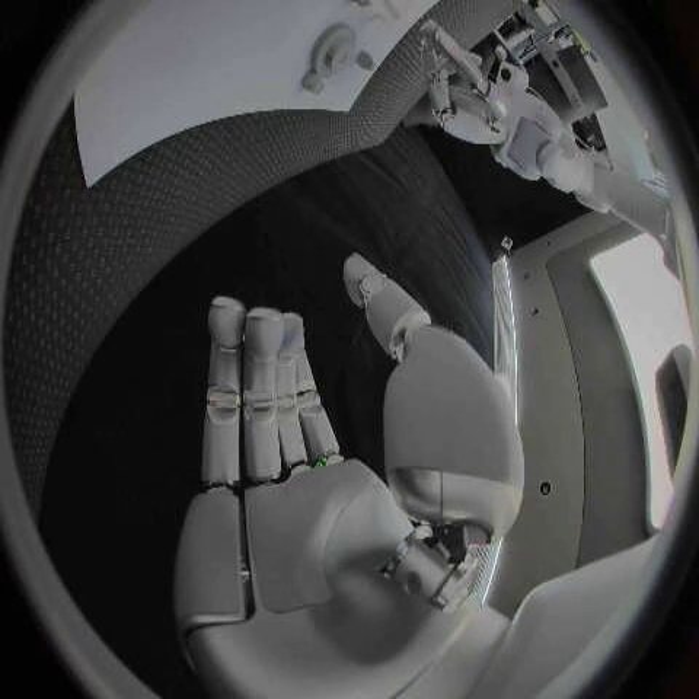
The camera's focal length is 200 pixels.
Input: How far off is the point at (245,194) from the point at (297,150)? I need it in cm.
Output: 11.2
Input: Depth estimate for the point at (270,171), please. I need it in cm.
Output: 25.5
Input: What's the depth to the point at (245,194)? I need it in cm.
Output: 24.9
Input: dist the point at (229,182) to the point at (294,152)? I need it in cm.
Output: 13.6
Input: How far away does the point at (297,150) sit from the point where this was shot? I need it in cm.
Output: 27.0
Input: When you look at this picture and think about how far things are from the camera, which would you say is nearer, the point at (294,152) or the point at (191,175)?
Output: point at (191,175)
